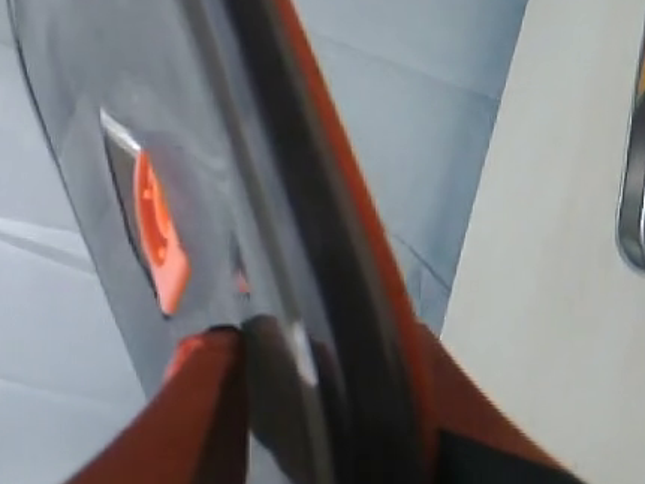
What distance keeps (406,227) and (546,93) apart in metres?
0.204

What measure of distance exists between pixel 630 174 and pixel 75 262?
0.490 m

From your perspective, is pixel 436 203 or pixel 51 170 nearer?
pixel 51 170

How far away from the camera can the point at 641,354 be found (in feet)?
1.521

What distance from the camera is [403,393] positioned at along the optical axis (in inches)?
3.28

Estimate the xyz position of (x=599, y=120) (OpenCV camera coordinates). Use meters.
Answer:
(0.216, -0.095, 0.576)

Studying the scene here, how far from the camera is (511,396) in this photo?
1.925 ft

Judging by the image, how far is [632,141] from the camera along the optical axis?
0.429m

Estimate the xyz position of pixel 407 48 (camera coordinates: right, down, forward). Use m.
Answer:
(0.092, -0.207, 0.780)

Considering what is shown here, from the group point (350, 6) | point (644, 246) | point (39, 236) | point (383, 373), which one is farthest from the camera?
point (350, 6)

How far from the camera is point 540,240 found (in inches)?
23.95

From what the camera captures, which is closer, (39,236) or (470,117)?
(39,236)

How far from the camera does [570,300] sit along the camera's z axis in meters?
0.546

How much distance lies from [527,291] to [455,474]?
55.0 cm

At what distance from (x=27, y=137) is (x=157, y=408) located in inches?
25.54

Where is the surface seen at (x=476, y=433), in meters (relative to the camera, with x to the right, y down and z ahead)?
(0.017, 0.022, 0.086)

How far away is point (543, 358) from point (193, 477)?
51.6 cm

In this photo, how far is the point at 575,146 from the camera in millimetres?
599

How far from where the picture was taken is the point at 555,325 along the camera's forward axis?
0.556 m

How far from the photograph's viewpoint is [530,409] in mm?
558

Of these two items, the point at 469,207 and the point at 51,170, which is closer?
the point at 51,170

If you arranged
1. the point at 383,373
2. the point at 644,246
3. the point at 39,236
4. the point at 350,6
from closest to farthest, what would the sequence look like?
the point at 383,373 → the point at 644,246 → the point at 39,236 → the point at 350,6
